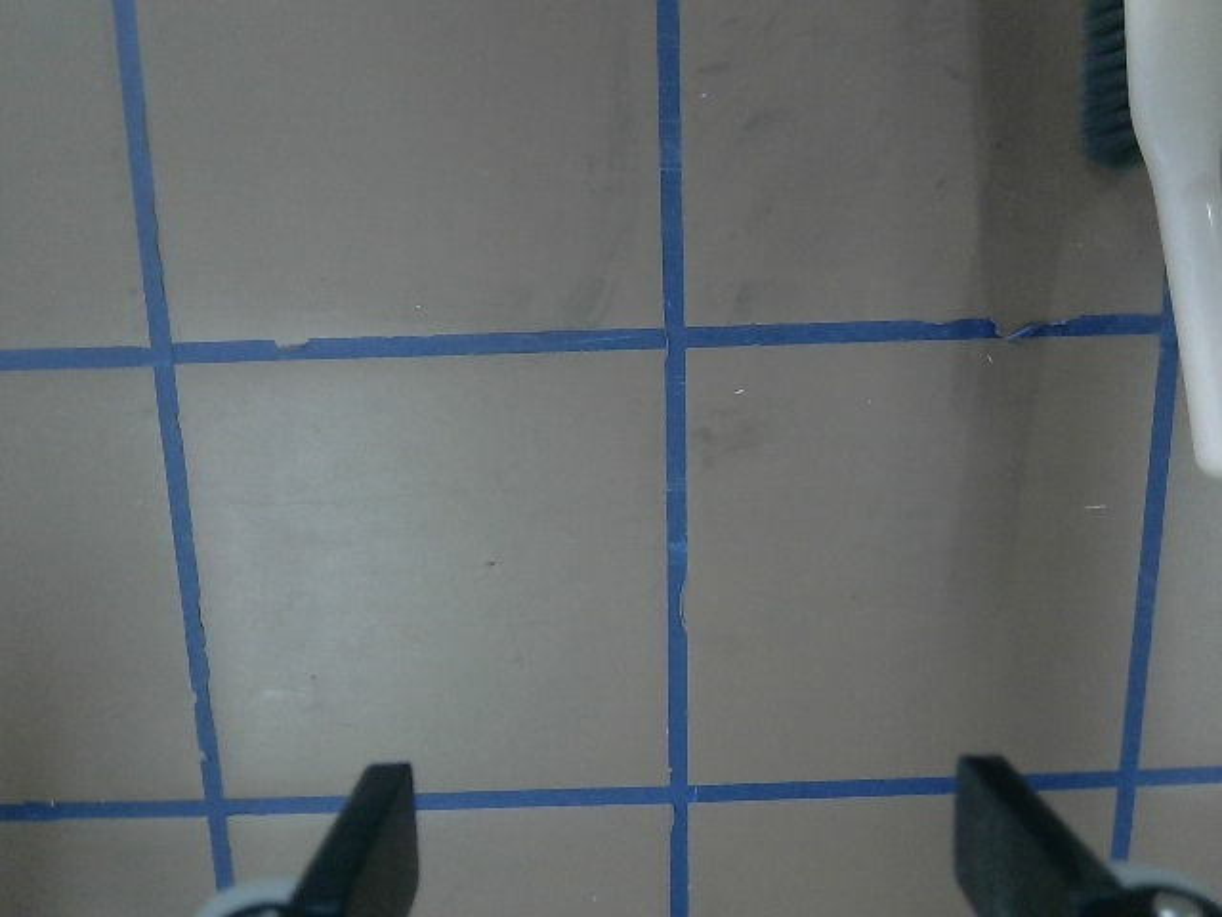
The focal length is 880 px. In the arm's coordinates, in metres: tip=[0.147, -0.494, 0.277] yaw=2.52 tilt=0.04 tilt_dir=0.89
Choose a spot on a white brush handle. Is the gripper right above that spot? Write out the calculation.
White brush handle: at (1173, 37)
Where the gripper would land: (642, 503)
Offset right in the picture ≈ 0.211 m
Offset up in the picture ≈ 0.197 m
Picture right, in the arm's axes = (cos(yaw), sin(yaw)) = (cos(2.52), sin(2.52)) = (-0.813, 0.582)
Picture up, in the arm's axes = (-sin(yaw), cos(yaw)) = (-0.582, -0.813)
Move = offset right * picture right + offset up * picture up = 0.211 * (-0.813, 0.582) + 0.197 * (-0.582, -0.813) = (-0.286, -0.037) m
Goal = tip + move = (0.147, -0.494) + (-0.286, -0.037) = (-0.139, -0.531) m
Distance to move = sqrt((-0.286)^2 + (-0.037)^2) = 0.288 m
Lined up (within 0.02 m)? 0.288 >= 0.02, so no
